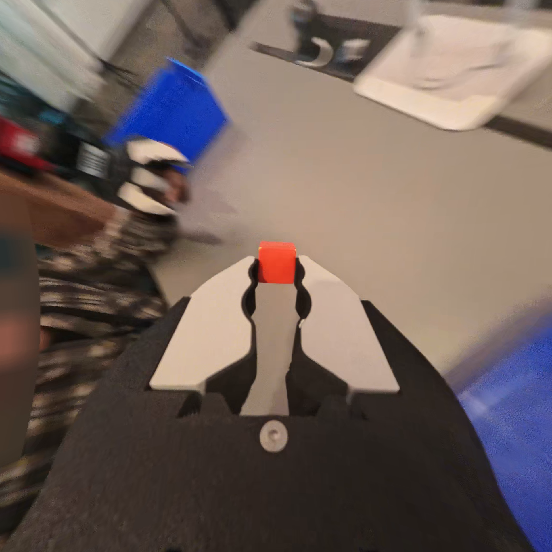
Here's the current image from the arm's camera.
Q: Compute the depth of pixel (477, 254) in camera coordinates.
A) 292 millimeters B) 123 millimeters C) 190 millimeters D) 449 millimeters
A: A)
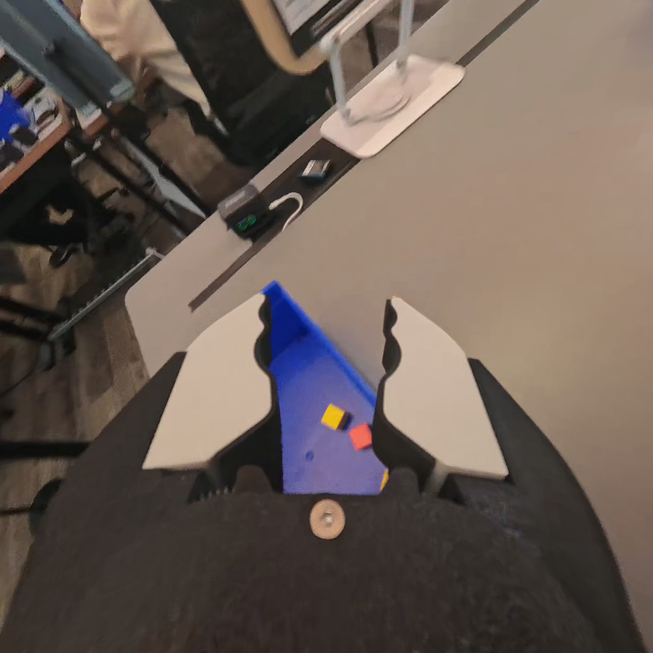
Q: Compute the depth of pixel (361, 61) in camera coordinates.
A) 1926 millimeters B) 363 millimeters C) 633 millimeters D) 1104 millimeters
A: A)
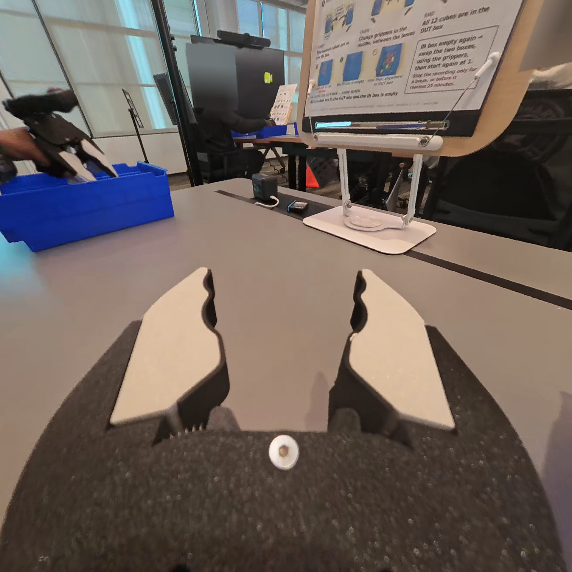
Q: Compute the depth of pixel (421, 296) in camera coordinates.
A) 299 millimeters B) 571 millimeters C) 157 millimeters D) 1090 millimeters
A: A)
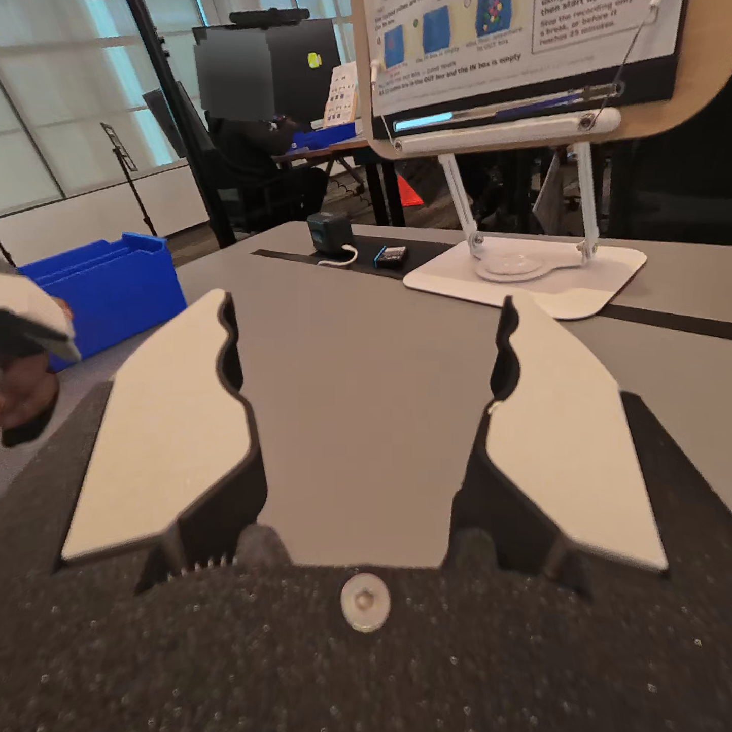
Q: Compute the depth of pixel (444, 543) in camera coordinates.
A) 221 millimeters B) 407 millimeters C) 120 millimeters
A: A)
